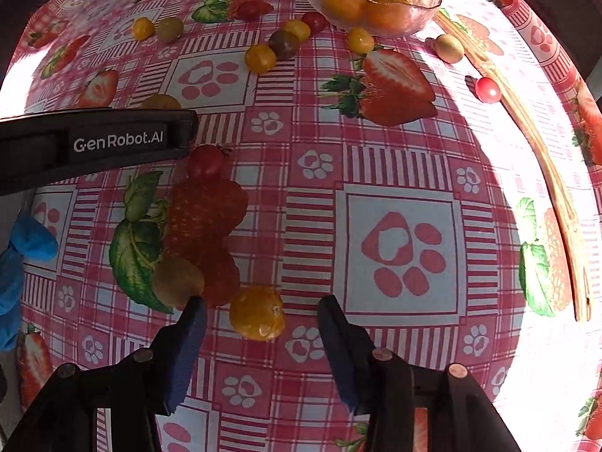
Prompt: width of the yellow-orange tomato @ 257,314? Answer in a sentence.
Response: The yellow-orange tomato @ 257,314 has a width of 2.4 cm.

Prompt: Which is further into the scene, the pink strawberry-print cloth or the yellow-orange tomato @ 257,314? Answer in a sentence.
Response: Given the pink strawberry-print cloth and the yellow-orange tomato @ 257,314, the farther one from the lens is the pink strawberry-print cloth.

